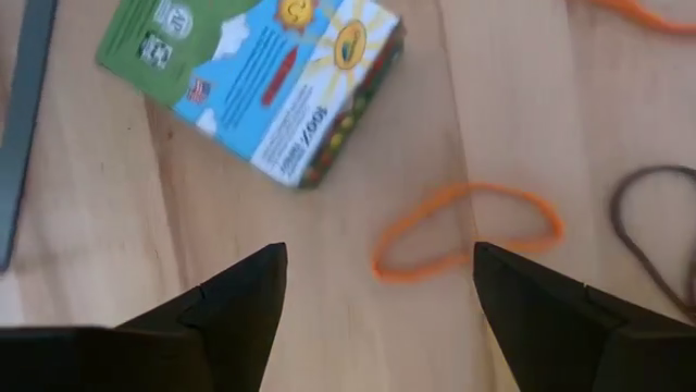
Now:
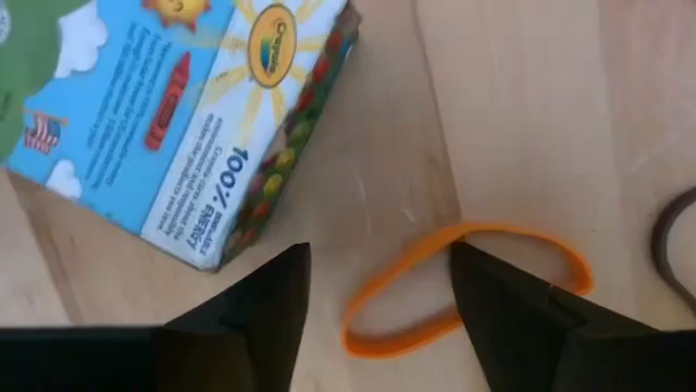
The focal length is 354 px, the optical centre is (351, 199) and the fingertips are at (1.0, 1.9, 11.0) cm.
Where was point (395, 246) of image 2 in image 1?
[417, 197]
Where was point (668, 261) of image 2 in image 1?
[623, 224]
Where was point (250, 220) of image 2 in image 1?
[319, 163]
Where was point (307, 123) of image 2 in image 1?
[364, 100]
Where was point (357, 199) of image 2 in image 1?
[392, 159]
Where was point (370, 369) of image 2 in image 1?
[391, 293]
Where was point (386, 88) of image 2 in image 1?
[419, 85]
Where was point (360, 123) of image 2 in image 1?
[399, 106]
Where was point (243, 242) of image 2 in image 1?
[312, 178]
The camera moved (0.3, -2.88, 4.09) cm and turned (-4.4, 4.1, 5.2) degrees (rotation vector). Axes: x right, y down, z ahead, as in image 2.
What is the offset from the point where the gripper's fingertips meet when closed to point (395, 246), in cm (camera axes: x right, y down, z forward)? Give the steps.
Match in image 1: (417, 197)
Lens distortion: small
Without the rotation = (417, 197) rotated by (4.4, -4.1, -5.2) degrees = (390, 165)
Disparity in y = 165 - 246 = -81 px
Pixels from centre = 165 - 199 = -34 px
Depth = (focal length × move down - pixels from centre × move ahead) / disparity = (354 × (-2.88) - (-34) × 4.09) / (-81) = (-1019.52 - (-139.06)) / (-81) = -880.46 / (-81) = 10.9 cm
Right of the camera = (x - centre x) × depth / focal length = (395 - 351) × 10.9 / 354 = 1.4 cm
Down from the camera = (y - centre y) × depth / focal length = (246 - 199) × 10.9 / 354 = 1.4 cm
From the fingertips = (right, down, depth) - fingertips = (1.4, 1.4, 10.9) - (1.0, 1.9, 11.0) = (0.4, -0.5, -0.1) cm
Between the fingers? yes
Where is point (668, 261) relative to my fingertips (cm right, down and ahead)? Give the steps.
Match in image 1: (623, 224)
Lens distortion: small
Without the rotation = (623, 224) rotated by (4.4, -4.1, -5.2) degrees = (585, 174)
Disparity in y = 174 - 261 = -87 px
Pixels from centre = 174 - 199 = -25 px
Depth = (focal length × move down - pixels from centre × move ahead) / disparity = (354 × (-2.88) - (-25) × 4.09) / (-87) = (-1019.52 - (-102.25)) / (-87) = -917.27 / (-87) = 10.5 cm
Right of the camera ≈ 9.6 cm
Down from the camera ≈ 1.9 cm
From the fingertips = (right, down, depth) - fingertips = (9.6, 1.9, 10.5) - (1.0, 1.9, 11.0) = (8.6, 0.0, -0.5) cm
Between the fingers? no
